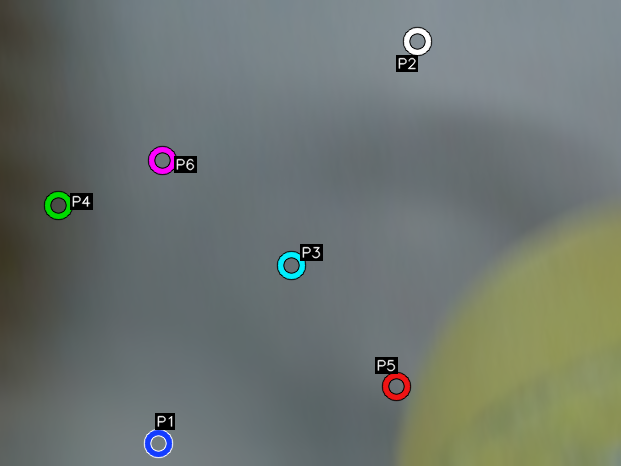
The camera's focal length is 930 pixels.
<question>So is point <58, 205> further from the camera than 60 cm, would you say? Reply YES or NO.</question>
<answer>NO.</answer>
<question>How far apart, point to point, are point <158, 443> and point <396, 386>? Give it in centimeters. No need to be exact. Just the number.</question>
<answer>8</answer>
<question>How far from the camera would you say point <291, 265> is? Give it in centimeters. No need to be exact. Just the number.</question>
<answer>27</answer>
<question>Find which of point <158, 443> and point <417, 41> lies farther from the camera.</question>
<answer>point <158, 443></answer>
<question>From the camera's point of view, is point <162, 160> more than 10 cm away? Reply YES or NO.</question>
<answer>YES.</answer>
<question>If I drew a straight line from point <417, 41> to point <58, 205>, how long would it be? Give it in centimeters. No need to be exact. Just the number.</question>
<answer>11</answer>
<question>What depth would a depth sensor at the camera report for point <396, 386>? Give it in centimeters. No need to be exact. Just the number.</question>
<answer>27</answer>
